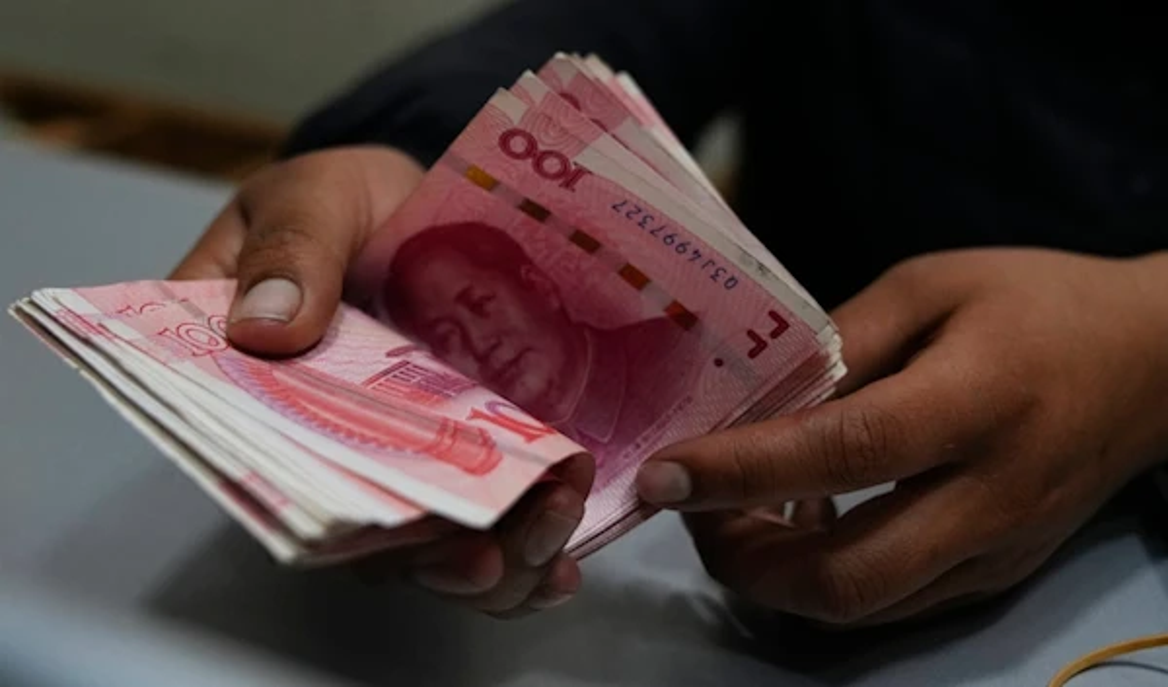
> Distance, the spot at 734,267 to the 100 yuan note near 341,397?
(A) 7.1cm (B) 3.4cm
A
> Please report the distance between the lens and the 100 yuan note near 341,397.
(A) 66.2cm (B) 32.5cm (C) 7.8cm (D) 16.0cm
B
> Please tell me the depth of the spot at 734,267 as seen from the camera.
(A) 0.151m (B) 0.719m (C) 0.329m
C
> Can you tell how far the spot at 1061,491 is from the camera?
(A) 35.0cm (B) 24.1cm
A
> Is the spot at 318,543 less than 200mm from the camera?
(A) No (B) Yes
A
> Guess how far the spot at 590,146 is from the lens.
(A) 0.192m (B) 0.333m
B
